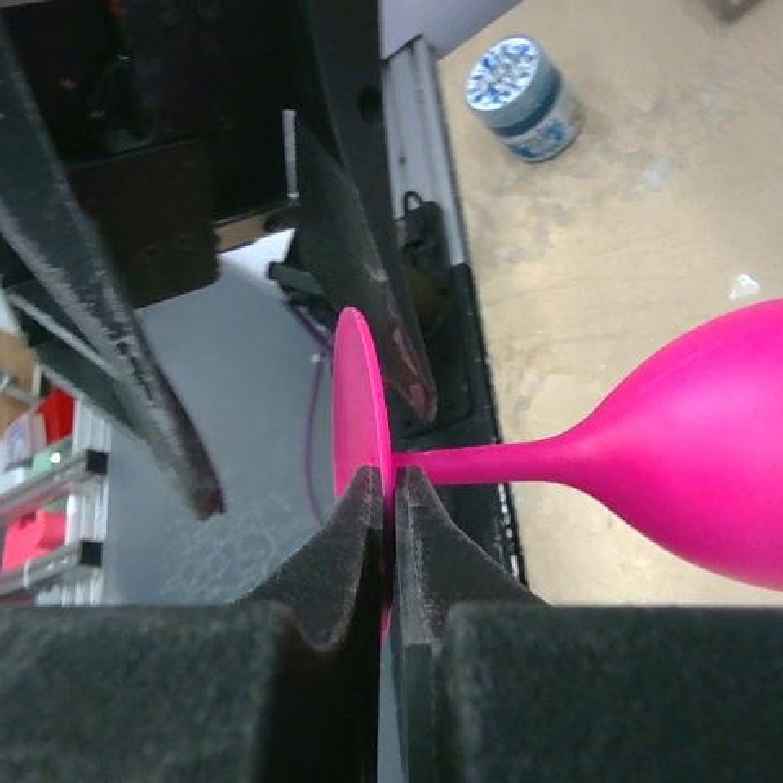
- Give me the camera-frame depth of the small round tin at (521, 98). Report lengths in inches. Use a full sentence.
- Along the camera's viewing axis, the small round tin at (521, 98) is 19.4 inches out.
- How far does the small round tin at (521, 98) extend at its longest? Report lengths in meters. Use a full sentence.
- The overall length of the small round tin at (521, 98) works out to 0.089 meters.
